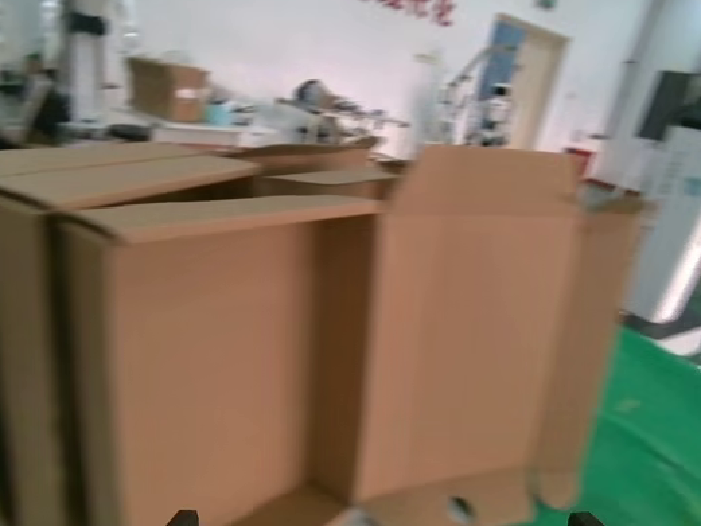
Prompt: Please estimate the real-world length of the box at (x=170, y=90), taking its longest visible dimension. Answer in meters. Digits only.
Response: 0.42

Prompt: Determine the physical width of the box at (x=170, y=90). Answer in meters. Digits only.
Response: 0.28

